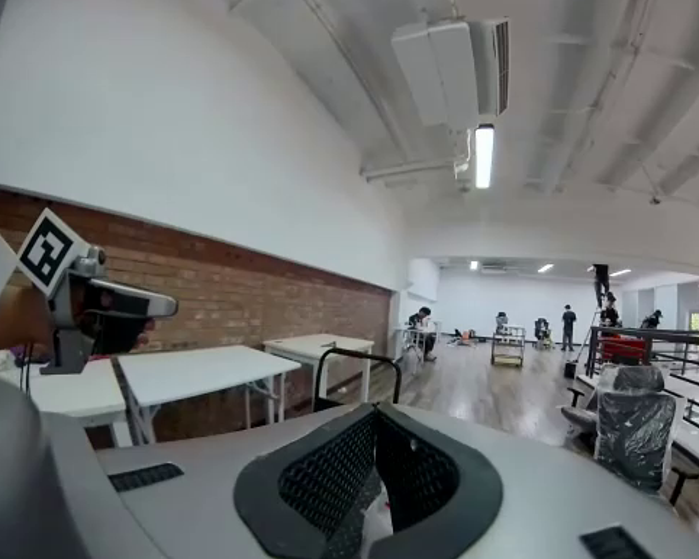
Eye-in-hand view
In this picture, how far from the camera is pixel x=234, y=343? Answer in a sentence.
=> Its depth is about 1.41 metres.
Which is the more distant of pixel x=370, y=183 and pixel x=392, y=291? Tell me briefly.
=> Probably pixel x=392, y=291.
I want to know how far pixel x=179, y=391 is from the camera. Tell me briefly.
=> 0.63 metres from the camera.
How far is pixel x=509, y=298 from me, looking through this camera? Tell me briefly.
=> Depth: 4.85 metres.
Which has the larger distance to the camera, pixel x=361, y=312 or pixel x=557, y=426? Answer in a sentence.
=> Pixel x=361, y=312 is deeper.
